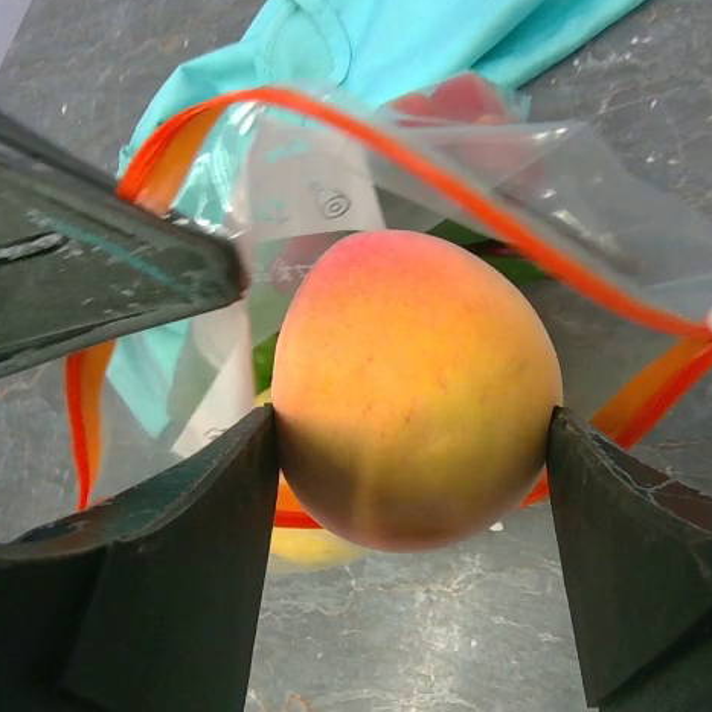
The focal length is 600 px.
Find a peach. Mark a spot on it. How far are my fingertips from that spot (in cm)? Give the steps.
Where the fingertips would meet: pixel (414, 415), depth ≈ 14.9 cm
Peach: pixel (416, 388), depth ≈ 12.7 cm
Forward = object depth − fingertip depth = 12.7 − 14.9 = -2.2 cm
Right of the fingertips ≈ 0.1 cm
Down from the fingertips ≈ -0.8 cm
Straight-line distance = √(forward² + right² + down²) = √((-2.2)² + 0.1² + (-0.8)²) = 2.3 cm
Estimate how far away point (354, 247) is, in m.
0.14
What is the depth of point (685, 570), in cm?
7.0
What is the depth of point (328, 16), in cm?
37.7
